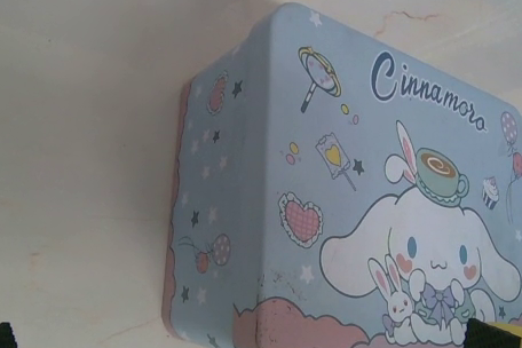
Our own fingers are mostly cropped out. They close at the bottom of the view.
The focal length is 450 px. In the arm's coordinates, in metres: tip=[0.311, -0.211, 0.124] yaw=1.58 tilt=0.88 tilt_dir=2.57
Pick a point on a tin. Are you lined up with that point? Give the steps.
Tin: at (378, 191)
Spot straight below the gripper: (92, 316)
Error right in the picture ~ 0.081 m
Error up in the picture ~ 0.045 m
Picture right, in the arm's axes = (cos(yaw), sin(yaw)) = (cos(1.58), sin(1.58)) = (-0.009, 1.000)
Picture up, in the arm's axes = (-sin(yaw), cos(yaw)) = (-1.000, -0.009)
Move = error right * picture right + error up * picture up = 0.081 * (-0.009, 1.000) + 0.045 * (-1.000, -0.009) = (-0.046, 0.081) m
Goal = tip + move = (0.311, -0.211) + (-0.046, 0.081) = (0.265, -0.130) m
Distance to move = sqrt((-0.046)**2 + 0.081**2) = 0.093 m
Lined up (within 0.02 m)? 0.093 >= 0.02, so no
